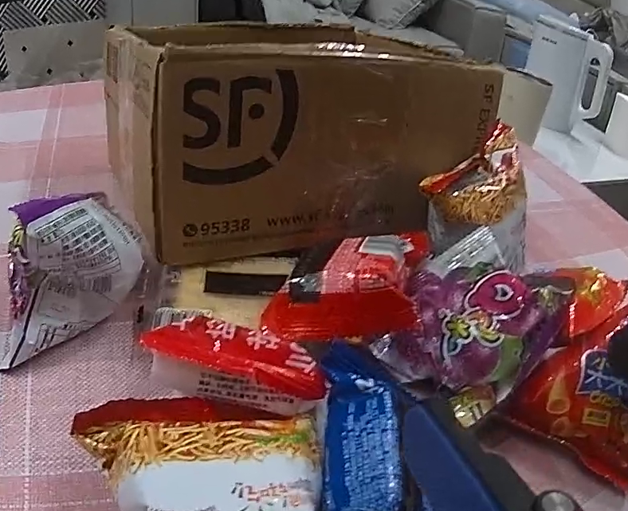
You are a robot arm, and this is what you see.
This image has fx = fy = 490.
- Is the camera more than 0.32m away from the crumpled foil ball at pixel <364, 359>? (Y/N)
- not in view
- Find a crumpled purple-and-silver bag. Give the pixel, then the depth in meters.
- <69, 274>, 0.218m
- Where in the image can you see the glossy blue packet?
- <372, 473>
- How far does the camera sit from the corrugated cardboard box at pixel <292, 139>?
- about 0.280m
